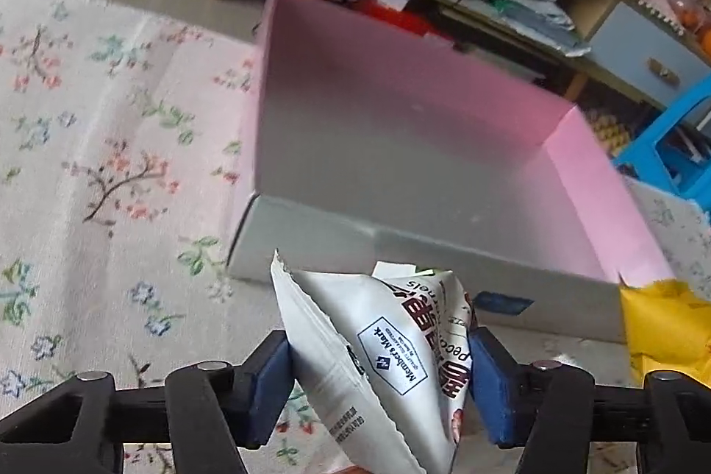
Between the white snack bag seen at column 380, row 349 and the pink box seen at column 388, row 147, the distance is 218 mm.
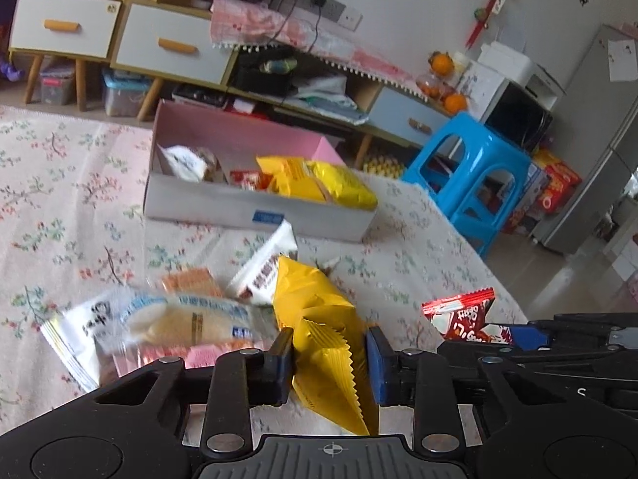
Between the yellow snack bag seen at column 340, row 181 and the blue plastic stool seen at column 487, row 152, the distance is 933 mm.
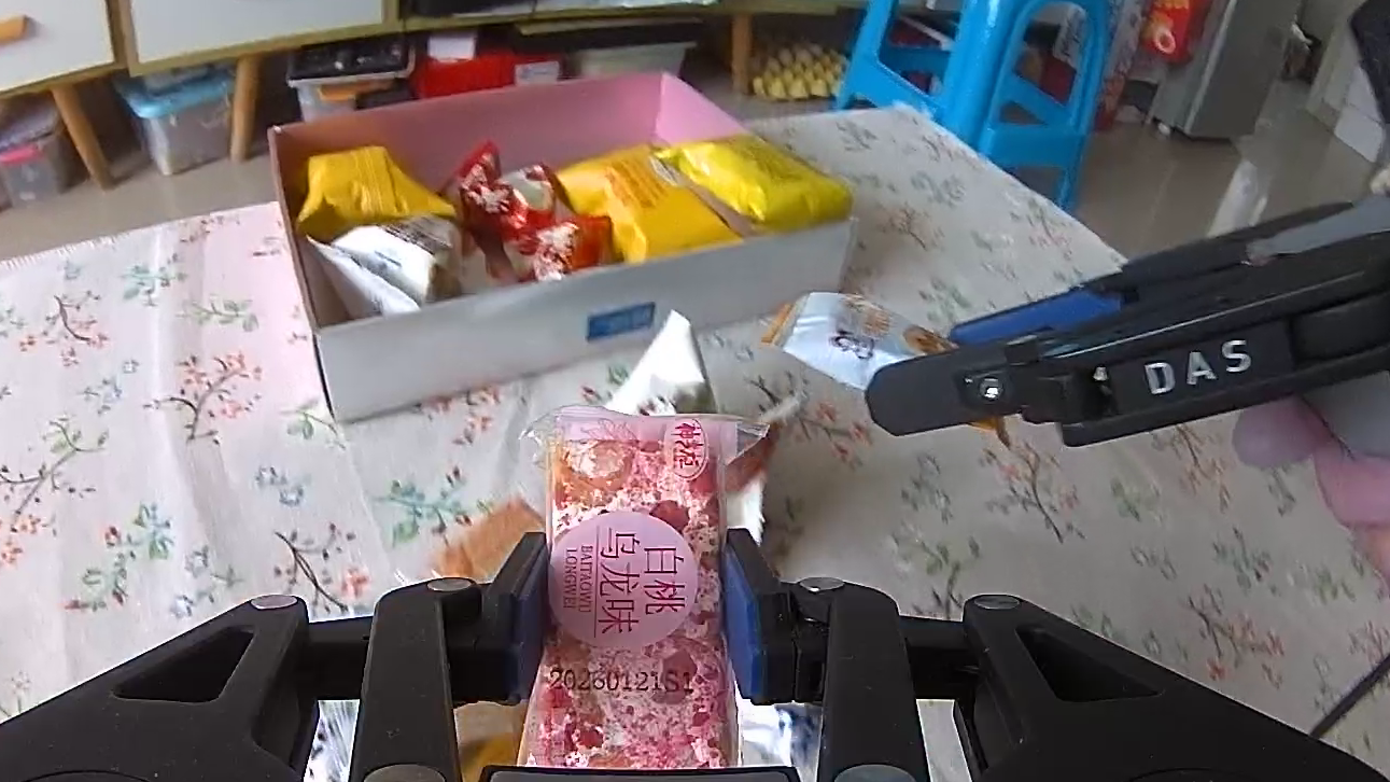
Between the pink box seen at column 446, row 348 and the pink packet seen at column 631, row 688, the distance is 202 mm.
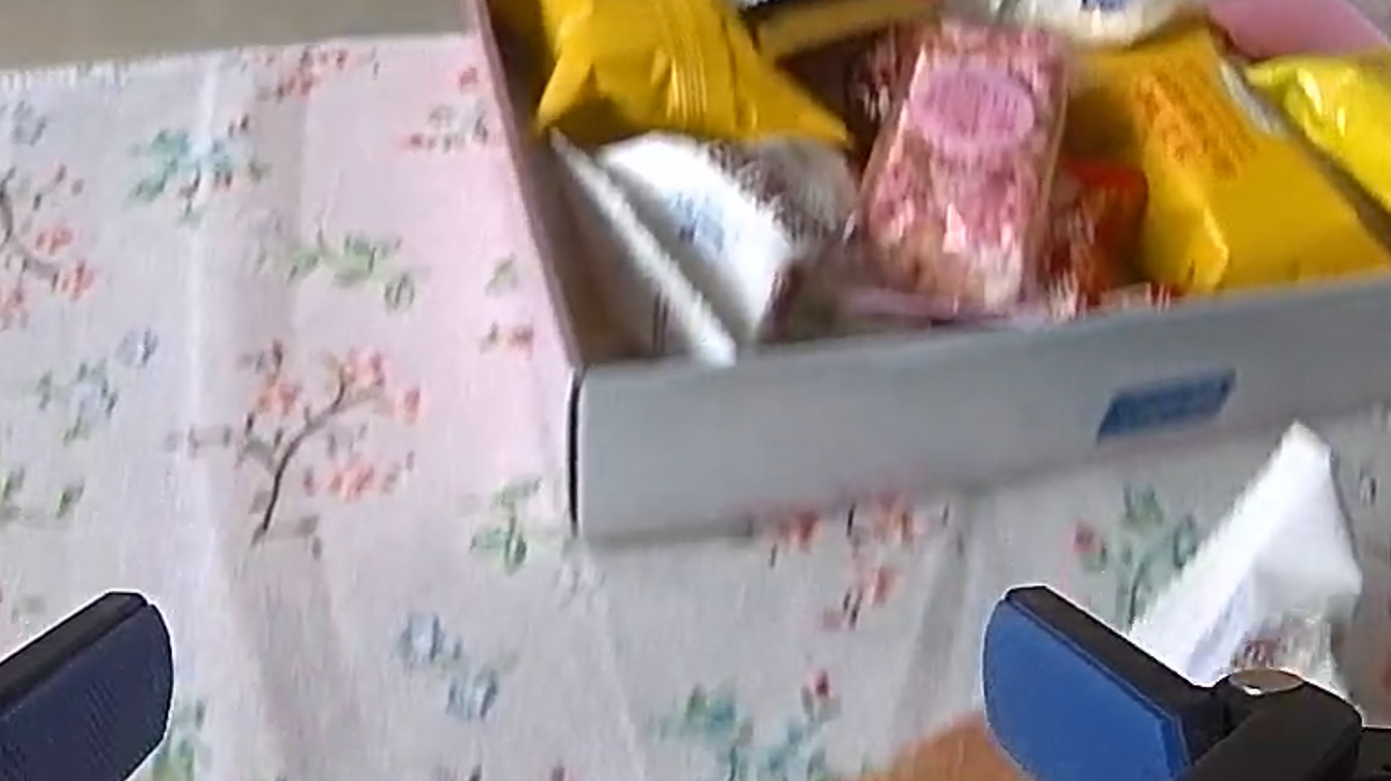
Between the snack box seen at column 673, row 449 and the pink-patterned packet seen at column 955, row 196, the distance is 78 mm.
